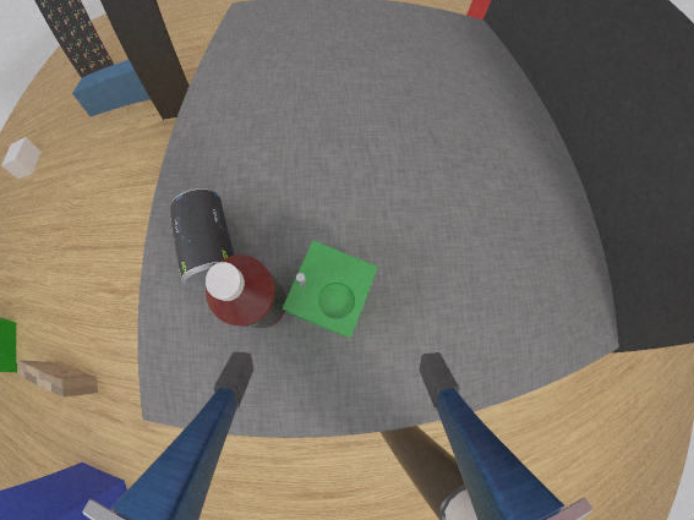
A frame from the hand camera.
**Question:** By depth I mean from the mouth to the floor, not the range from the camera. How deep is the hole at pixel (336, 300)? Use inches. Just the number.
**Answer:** 0.3

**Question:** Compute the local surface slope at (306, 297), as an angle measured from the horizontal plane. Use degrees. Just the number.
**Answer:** 0

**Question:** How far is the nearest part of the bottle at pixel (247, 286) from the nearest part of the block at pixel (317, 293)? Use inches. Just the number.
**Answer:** 0.3

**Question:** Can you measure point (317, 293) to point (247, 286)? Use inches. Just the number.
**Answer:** 3.0

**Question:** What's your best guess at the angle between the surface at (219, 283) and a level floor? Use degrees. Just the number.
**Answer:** 0

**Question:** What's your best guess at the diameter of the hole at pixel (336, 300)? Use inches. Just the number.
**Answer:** 1.5

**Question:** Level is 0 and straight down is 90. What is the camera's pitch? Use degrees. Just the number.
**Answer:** 74

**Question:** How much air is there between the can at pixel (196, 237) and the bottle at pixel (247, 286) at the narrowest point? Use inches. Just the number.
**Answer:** 0.4

